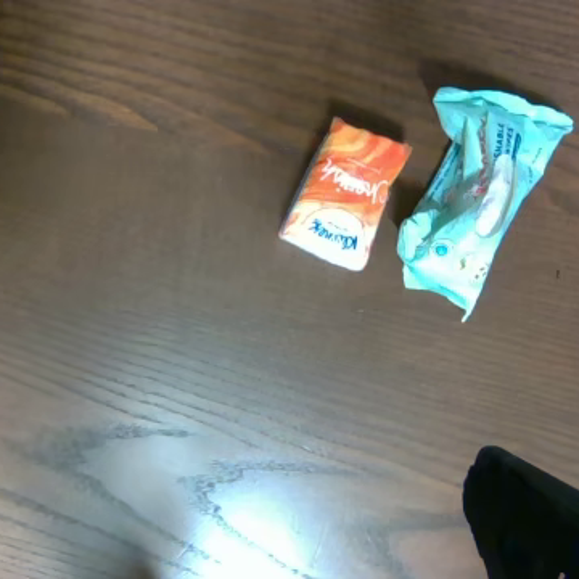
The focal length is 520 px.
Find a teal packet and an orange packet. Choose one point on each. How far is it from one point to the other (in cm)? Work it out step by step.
Teal packet: at (504, 131), depth ~ 26.9 cm
Orange packet: at (332, 222), depth ~ 28.8 cm
Offset in the image plane ~ 9.7 cm
Depth offset = 28.8 - 26.9 = 1.9 cm
Straight-line distance = sqrt(offset in the image plane**2 + depth offset**2) = sqrt(9.7**2 + 1.9**2) = 9.9 cm
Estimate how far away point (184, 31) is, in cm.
32.6
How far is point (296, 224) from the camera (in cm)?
29.2
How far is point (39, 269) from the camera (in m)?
0.339
